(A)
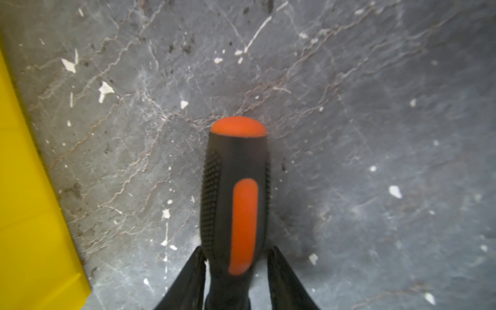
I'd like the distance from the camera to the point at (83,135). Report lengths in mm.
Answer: 102 millimetres
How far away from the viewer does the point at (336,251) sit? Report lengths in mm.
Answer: 92 millimetres
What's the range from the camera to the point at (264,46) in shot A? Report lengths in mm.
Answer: 82 millimetres
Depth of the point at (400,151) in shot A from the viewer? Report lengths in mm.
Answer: 81 millimetres
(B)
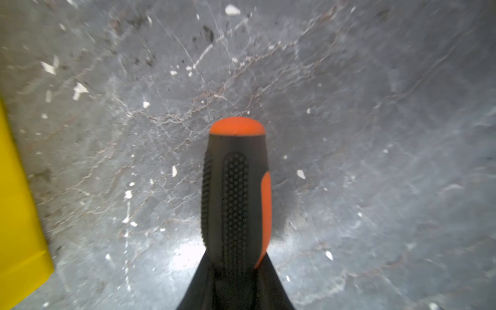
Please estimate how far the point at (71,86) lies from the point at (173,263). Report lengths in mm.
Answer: 134 millimetres
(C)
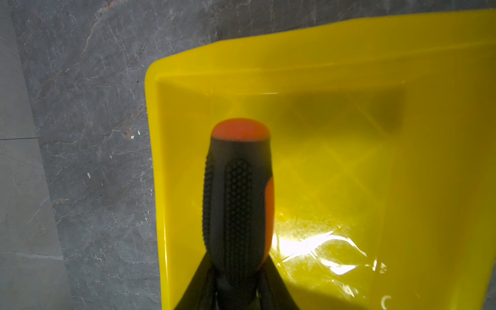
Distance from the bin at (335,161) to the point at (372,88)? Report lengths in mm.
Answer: 57 millimetres
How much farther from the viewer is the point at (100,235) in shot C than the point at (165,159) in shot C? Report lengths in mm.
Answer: 182 millimetres
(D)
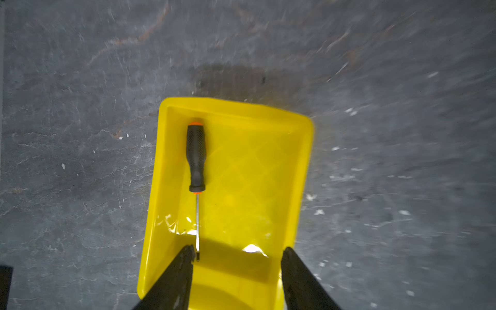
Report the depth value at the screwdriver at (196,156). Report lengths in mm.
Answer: 242 millimetres
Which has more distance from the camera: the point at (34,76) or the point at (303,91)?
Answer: the point at (34,76)
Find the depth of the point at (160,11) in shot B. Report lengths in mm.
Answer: 109 millimetres
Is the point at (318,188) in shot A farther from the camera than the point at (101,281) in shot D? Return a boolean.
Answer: false
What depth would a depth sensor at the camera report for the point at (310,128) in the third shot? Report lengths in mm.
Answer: 149 millimetres
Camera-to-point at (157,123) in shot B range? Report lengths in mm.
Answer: 116 millimetres
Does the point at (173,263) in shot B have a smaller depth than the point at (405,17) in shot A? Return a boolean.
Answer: false
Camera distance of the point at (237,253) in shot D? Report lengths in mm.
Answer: 274 millimetres
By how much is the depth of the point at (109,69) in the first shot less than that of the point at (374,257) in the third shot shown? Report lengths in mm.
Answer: 56 millimetres
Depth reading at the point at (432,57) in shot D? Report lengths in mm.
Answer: 230 millimetres
